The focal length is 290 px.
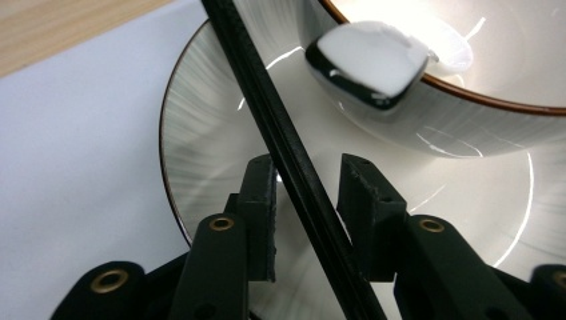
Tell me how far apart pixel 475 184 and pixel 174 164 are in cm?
12.8

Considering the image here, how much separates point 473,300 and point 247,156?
0.100m

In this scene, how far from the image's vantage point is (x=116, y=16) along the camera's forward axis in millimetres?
186

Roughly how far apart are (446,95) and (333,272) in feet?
0.172

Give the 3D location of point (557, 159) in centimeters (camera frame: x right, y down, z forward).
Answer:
(11.8, 0.0, 12.4)

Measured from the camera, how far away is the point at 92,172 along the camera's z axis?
0.428 feet

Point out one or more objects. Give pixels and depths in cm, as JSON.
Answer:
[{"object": "thin black chopsticks", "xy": [280, 134], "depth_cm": 9.4}, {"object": "white ribbed saucer", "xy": [200, 154], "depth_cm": 11.7}]

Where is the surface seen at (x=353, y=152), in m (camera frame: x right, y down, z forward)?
(0.032, -0.004, 0.135)

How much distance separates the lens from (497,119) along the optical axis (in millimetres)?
69

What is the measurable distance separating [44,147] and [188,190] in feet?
0.279

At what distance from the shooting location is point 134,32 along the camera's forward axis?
6.34 inches

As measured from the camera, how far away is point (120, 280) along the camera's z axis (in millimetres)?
56

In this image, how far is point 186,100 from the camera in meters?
0.117

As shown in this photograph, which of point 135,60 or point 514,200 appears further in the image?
point 135,60

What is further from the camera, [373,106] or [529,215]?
[529,215]

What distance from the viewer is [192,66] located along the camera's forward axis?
12.1cm

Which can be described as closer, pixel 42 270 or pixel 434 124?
pixel 434 124

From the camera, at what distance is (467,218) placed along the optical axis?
4.84 inches
